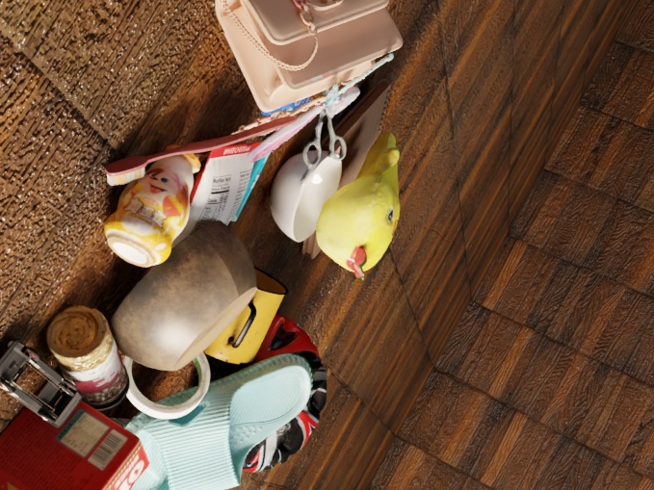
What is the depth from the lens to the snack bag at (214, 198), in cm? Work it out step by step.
Edge pixels: (258, 142), (176, 243)
Actual span across the view: about 13.0 cm
Apparent span = sqrt((258 - 176)^2 + (243 - 142)^2) = 130 px
Focal length: about 880 px
Depth = focal length * actual span / apparent span = 880 * 13.0 / 130 = 88.0 cm
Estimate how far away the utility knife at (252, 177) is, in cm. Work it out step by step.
Edge pixels: (256, 143), (235, 221)
Actual span across the view: about 9.0 cm
Apparent span = sqrt((256 - 235)^2 + (221 - 143)^2) = 81 px
Depth = focal length * actual span / apparent span = 880 * 9.0 / 81 = 97.8 cm
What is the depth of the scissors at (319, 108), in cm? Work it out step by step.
Edge pixels: (251, 160), (394, 54)
Actual span across the view: about 17.3 cm
Apparent span = sqrt((394 - 251)^2 + (160 - 54)^2) = 178 px
Depth = focal length * actual span / apparent span = 880 * 17.3 / 178 = 85.5 cm
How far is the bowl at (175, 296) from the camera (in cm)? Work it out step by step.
Edge pixels: (125, 356), (243, 244)
Actual span across the view: about 15.9 cm
Apparent span = sqrt((243 - 125)^2 + (356 - 244)^2) = 163 px
Depth = focal length * actual span / apparent span = 880 * 15.9 / 163 = 85.8 cm
